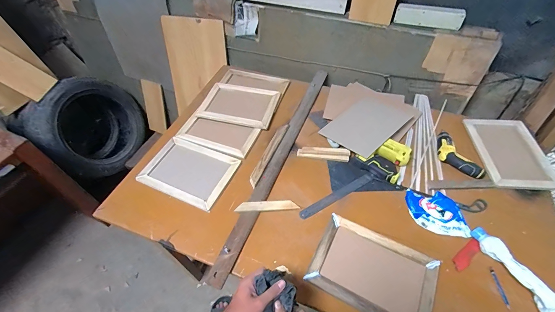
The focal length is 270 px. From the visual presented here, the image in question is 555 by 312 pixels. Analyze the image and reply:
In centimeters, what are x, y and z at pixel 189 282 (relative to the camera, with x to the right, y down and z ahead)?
(-48.4, 69.4, 147.3)

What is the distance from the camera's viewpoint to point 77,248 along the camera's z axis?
1555 mm

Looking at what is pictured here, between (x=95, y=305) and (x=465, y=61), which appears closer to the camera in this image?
(x=465, y=61)

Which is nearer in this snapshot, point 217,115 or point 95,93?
point 217,115

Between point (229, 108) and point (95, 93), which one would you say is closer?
point (229, 108)

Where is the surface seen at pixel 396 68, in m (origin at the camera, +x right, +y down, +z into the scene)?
(0.479, -0.354, 1.082)

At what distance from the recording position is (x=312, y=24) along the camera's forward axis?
1.134 m

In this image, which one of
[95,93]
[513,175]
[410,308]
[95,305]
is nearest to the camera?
[410,308]

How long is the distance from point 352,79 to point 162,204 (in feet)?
2.932

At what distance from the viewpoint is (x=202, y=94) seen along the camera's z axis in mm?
1187

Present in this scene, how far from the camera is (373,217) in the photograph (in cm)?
79.5

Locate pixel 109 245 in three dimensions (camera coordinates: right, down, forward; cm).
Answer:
(-96.0, 51.3, 153.9)

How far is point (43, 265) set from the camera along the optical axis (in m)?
1.482

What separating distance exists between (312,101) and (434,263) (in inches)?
27.42

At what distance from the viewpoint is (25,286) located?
4.625ft

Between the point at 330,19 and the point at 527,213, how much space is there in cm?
93.5

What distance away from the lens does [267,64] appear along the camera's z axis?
1291 millimetres

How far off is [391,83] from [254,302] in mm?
983

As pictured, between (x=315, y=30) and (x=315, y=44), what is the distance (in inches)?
2.31

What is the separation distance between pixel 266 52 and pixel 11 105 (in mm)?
1363

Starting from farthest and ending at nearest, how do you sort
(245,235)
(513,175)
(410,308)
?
(513,175)
(245,235)
(410,308)

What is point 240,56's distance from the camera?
1.310m

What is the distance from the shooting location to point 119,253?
1.512 meters
